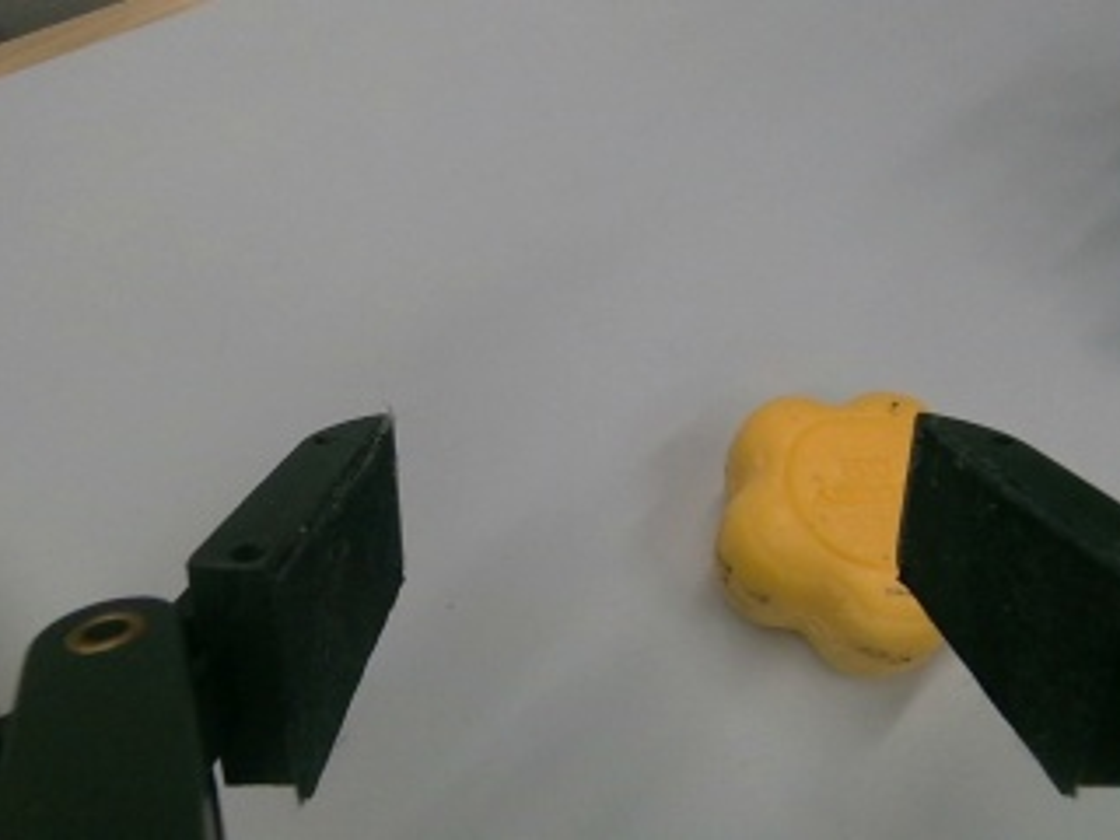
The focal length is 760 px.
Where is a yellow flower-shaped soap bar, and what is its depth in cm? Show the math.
Location: (820, 456)
Opposite edges: (814, 402), (834, 664)
Apparent size = sqrt((834 - 814)^2 + (664 - 402)^2) = 263 px
Actual size ≈ 5.8 cm
Depth = focal length * actual size / apparent size = 760 * 5.8 / 263 = 16.8 cm
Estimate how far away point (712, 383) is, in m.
0.222
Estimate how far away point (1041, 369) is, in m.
0.225
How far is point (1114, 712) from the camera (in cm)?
6.8
